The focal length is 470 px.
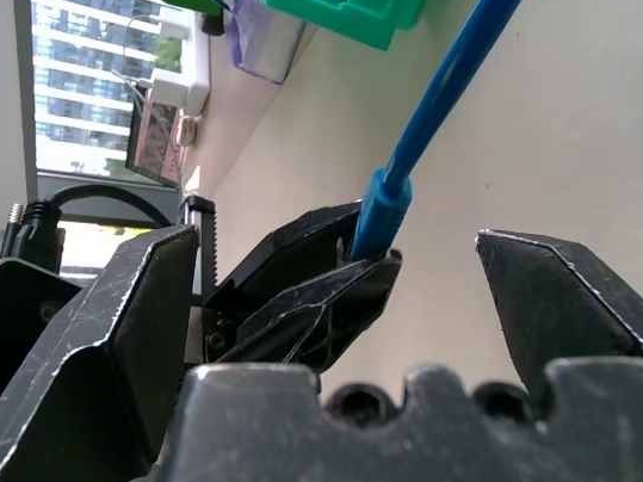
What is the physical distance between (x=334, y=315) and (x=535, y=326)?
4.3cm

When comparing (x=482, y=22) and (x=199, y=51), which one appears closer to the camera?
(x=482, y=22)

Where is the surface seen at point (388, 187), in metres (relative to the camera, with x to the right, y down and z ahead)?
(0.013, -0.011, 0.094)

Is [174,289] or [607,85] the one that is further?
[607,85]

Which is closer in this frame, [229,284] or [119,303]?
[119,303]

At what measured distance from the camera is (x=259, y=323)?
12.0 cm

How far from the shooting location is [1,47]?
82.1 cm

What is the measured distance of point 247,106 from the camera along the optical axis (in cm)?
54.5

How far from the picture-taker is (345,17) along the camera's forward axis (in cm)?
21.9

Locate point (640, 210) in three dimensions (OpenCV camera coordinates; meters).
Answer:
(0.093, -0.009, 0.139)

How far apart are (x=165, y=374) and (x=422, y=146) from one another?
59 millimetres

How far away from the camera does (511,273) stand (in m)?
0.093

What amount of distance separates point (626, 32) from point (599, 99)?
0.81 inches

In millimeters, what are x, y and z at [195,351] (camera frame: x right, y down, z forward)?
(-38, 33, 141)

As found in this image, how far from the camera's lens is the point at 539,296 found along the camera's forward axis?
8.2cm

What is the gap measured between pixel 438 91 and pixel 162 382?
0.066 m

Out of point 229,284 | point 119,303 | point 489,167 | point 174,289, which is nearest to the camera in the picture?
point 119,303

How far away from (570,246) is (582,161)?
91mm

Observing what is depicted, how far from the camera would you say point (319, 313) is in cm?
10.7

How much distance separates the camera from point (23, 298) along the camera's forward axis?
131 millimetres

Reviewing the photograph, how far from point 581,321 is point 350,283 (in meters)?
0.049

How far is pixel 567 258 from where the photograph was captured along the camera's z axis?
77 millimetres

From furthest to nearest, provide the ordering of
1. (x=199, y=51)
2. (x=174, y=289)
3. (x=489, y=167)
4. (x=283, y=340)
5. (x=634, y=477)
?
(x=199, y=51), (x=489, y=167), (x=283, y=340), (x=174, y=289), (x=634, y=477)
